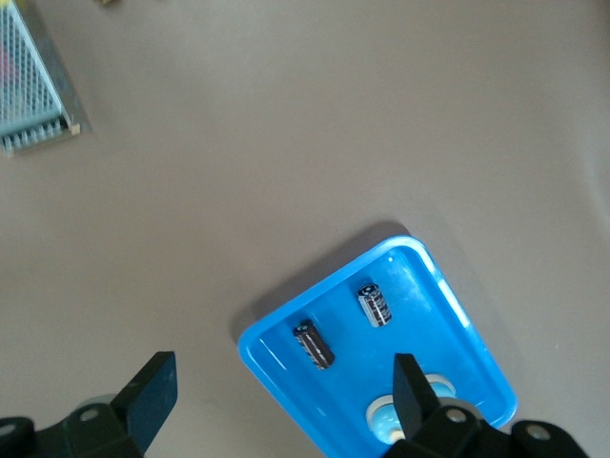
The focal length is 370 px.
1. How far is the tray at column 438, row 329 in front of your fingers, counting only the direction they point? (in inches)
About 12.9 in.
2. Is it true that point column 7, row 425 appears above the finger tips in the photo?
No.
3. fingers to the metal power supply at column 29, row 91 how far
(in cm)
Distance is 38.6 cm.
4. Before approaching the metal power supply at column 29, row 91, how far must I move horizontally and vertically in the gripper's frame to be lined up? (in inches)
It's 10.4 in left and 7.2 in up.
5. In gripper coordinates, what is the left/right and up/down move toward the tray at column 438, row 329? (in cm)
The gripper should go 18.7 cm right and 9.7 cm down.
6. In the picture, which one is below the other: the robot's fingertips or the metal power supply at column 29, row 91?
In the picture, the robot's fingertips are below the metal power supply at column 29, row 91.
